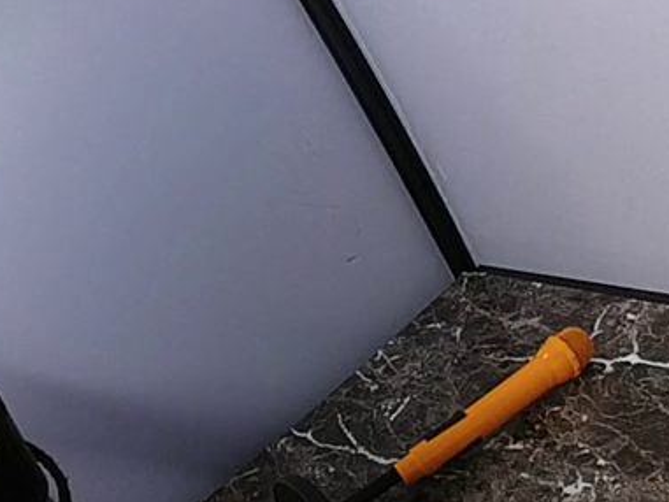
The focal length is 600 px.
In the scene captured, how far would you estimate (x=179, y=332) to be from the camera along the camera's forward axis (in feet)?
2.454

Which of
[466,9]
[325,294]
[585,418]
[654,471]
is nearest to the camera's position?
[654,471]

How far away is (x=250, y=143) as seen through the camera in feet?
2.543

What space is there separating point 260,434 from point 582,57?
62.6 cm

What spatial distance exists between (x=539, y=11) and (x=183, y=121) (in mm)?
443

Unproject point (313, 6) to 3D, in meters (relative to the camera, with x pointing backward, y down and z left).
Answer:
(-0.784, -0.337, 0.028)

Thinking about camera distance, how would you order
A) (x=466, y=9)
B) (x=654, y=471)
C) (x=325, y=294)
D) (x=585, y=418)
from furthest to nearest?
(x=325, y=294)
(x=466, y=9)
(x=585, y=418)
(x=654, y=471)

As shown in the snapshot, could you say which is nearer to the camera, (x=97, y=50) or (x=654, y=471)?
(x=654, y=471)

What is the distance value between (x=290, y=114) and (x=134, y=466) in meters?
0.512

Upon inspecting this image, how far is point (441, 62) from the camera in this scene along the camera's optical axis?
0.703 m

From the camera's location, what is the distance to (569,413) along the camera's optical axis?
1.769 ft

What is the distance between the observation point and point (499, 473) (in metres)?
0.525

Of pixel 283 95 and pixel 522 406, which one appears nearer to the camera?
pixel 522 406

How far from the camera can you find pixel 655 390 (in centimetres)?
49.8

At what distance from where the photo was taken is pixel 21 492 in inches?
9.30

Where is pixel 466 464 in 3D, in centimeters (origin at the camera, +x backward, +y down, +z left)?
(-55.9, 20.9, -13.0)

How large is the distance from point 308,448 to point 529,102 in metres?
0.482

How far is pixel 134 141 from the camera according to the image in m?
0.703

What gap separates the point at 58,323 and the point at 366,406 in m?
0.390

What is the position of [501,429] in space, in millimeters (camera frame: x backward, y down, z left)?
(-574, 179, -168)

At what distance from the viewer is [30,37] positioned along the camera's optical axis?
629 millimetres

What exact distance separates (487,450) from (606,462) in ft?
0.422

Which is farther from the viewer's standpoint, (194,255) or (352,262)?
(352,262)
